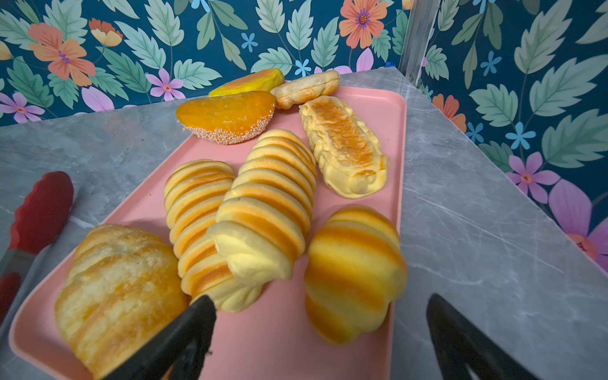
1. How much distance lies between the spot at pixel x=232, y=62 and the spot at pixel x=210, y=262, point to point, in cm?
37 cm
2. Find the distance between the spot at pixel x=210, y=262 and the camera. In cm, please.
14 cm
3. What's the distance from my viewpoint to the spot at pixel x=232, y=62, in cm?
39 cm
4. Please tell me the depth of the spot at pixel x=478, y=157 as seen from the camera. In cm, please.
25 cm
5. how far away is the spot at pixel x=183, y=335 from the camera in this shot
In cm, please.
7 cm
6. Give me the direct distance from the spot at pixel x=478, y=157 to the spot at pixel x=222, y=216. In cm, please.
28 cm
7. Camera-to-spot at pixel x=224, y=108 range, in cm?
25 cm
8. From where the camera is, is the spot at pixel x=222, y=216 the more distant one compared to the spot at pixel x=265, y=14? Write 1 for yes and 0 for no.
0
